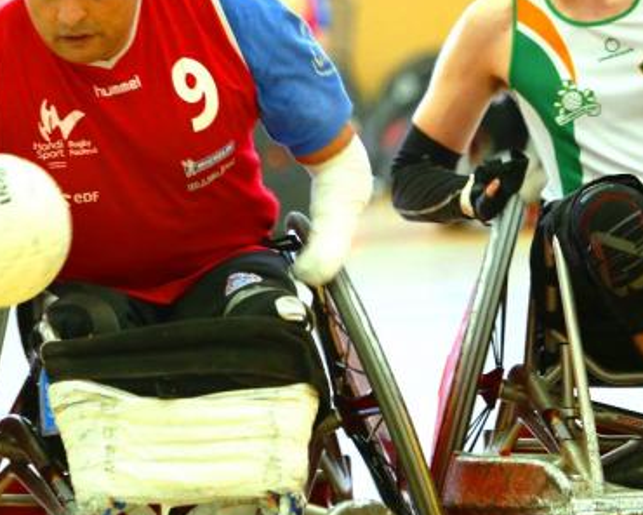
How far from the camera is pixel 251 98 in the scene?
619 centimetres

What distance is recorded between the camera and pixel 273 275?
6.14 metres

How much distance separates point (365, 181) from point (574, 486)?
23.9 inches

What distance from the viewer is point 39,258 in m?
5.48

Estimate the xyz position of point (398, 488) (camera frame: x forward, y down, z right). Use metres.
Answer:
(6.21, 0.36, 0.12)

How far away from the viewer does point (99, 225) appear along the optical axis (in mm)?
6115

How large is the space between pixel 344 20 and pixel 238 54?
17448mm

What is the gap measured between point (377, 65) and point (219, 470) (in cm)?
1799

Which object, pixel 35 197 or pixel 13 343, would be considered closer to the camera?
pixel 35 197

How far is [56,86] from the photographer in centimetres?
601

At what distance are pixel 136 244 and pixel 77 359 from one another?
1.58 ft

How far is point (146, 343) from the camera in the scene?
571 centimetres

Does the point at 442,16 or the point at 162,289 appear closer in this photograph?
the point at 162,289

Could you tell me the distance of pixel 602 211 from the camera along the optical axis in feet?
20.6

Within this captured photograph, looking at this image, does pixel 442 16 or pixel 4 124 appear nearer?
pixel 4 124

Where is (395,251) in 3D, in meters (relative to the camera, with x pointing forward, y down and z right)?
(17.96, -0.03, 0.33)

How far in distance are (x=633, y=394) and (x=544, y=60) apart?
311 cm

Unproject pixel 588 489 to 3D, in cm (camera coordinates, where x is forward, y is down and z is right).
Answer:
(606, 35, 40)

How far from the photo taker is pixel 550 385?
6.66m

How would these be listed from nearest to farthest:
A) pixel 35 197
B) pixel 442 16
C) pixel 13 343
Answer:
pixel 35 197
pixel 13 343
pixel 442 16

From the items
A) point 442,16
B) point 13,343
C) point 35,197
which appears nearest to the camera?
point 35,197

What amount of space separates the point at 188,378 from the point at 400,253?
12.0m

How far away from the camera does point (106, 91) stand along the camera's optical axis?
605 cm
